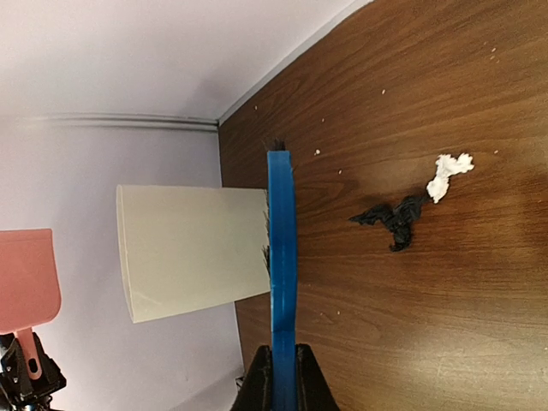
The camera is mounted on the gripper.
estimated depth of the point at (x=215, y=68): 513 mm
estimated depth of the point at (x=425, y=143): 279 mm
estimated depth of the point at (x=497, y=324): 208 mm
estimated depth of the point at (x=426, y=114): 274 mm
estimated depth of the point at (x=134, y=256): 329 mm
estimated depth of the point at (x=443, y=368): 252 mm
